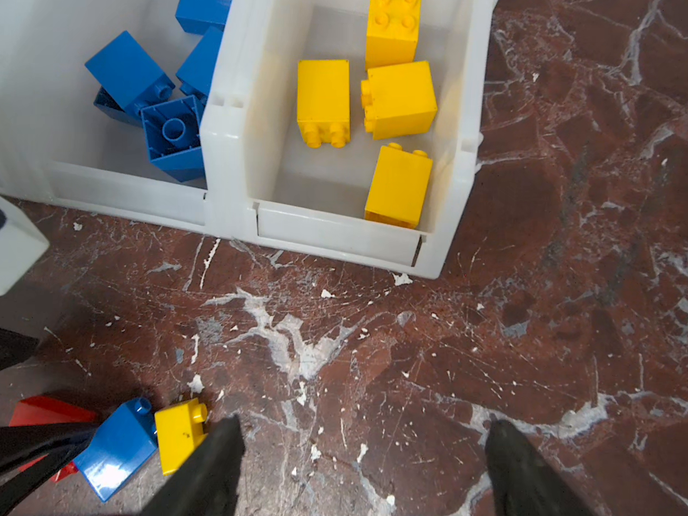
Edge to edge, the small yellow brick at (323, 103) spans 3.2 centimetres.
In reality, the blue brick at (123, 67) is 4.4 centimetres wide.
Seen from the camera, the blue brick at (123, 67) lies at a depth of 22.6 centimetres.
In camera coordinates, the small yellow brick at (323, 103) has a depth of 22.9 centimetres.
